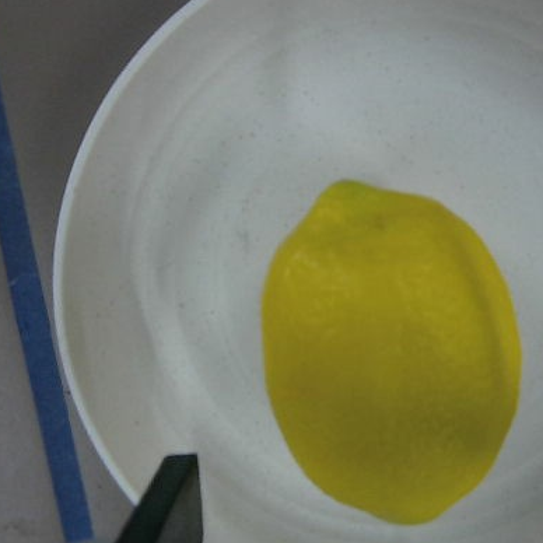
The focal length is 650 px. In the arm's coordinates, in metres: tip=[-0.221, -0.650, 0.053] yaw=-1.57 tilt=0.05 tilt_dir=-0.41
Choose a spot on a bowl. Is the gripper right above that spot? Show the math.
Bowl: at (462, 66)
Going straight down, the gripper lands at: (393, 465)
Error right in the image ≈ 0.026 m
Error up in the image ≈ 0.104 m
Image right, in the arm's axes = (cos(yaw), sin(yaw)) = (cos(-1.57), sin(-1.57)) = (0.001, -1.000)
Image up, in the arm's axes = (-sin(yaw), cos(yaw)) = (1.000, 0.001)
Move = error right × image right + error up × image up = 0.026 × (0.001, -1.000) + 0.104 × (1.000, 0.001) = (0.104, -0.026) m
New position = tip + move = (-0.221, -0.650) + (0.104, -0.026) = (-0.117, -0.676) m
Length of the move = √(0.104² + (-0.026)²) = 0.107 m
Lined up (within 0.02 m)? 0.107 ≥ 0.02, so no
